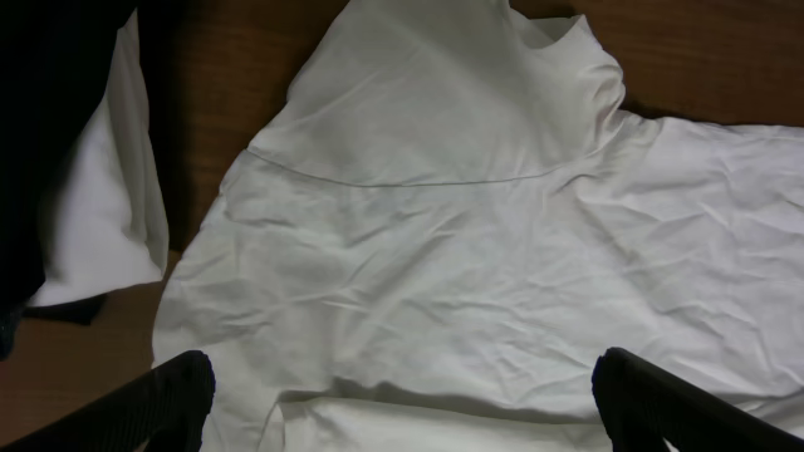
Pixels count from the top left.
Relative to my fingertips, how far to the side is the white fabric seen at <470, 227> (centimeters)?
Right 4.0 centimetres.

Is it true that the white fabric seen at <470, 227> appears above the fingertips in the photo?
Yes.

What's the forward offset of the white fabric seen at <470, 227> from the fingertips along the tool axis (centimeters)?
15.3 centimetres.

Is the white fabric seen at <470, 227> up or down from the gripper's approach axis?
Down.

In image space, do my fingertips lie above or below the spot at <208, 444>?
Above.

